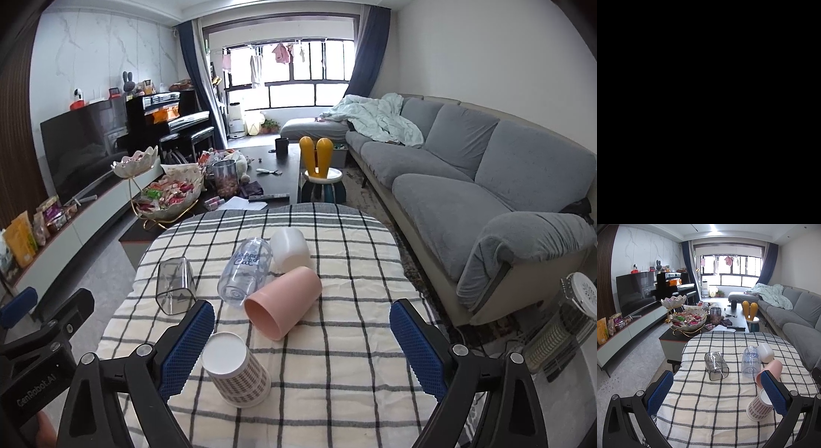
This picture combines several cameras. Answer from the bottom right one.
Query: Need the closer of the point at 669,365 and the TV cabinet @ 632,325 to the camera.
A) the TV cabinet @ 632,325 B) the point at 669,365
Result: B) the point at 669,365
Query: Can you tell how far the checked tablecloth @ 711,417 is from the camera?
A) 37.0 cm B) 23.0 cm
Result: B) 23.0 cm
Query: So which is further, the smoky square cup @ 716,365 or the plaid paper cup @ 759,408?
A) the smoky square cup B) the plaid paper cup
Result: A) the smoky square cup
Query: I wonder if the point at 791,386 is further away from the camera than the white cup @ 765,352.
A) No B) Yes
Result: A) No
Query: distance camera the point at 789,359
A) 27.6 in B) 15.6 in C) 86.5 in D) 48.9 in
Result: B) 15.6 in
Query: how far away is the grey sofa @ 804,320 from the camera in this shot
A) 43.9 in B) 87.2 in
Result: A) 43.9 in
